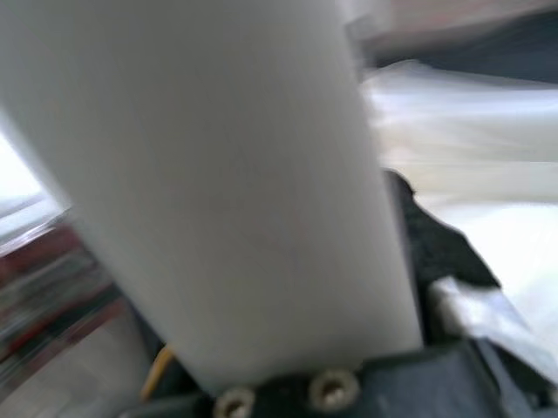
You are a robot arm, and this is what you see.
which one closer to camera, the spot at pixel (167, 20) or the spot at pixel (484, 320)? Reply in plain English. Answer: That's the spot at pixel (167, 20).
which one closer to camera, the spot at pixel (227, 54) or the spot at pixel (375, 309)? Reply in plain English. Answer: That's the spot at pixel (227, 54).
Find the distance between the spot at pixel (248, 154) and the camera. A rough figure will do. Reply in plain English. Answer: Its depth is about 0.05m.
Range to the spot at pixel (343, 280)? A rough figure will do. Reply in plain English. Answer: Roughly 0.07m.
